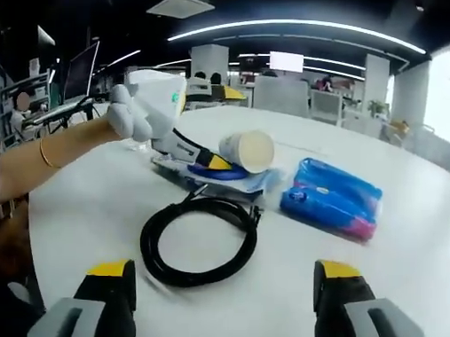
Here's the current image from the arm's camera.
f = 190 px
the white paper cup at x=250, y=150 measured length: 3.6 in.
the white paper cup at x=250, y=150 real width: 2.4 in.
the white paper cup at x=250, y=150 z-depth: 11.2 in.
